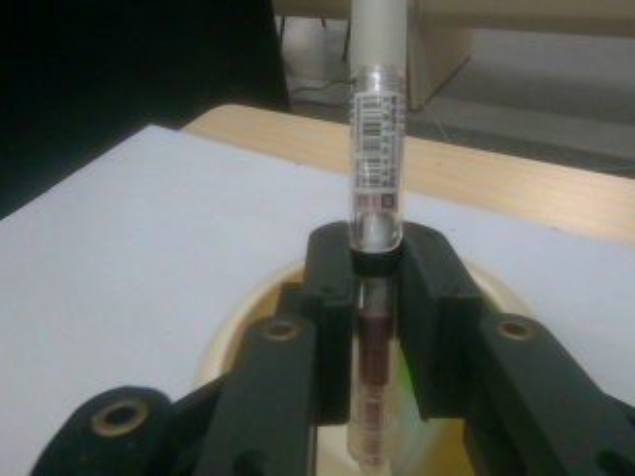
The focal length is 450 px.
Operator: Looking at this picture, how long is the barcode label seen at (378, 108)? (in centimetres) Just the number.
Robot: 2.0
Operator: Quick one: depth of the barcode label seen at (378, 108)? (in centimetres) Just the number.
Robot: 7.6
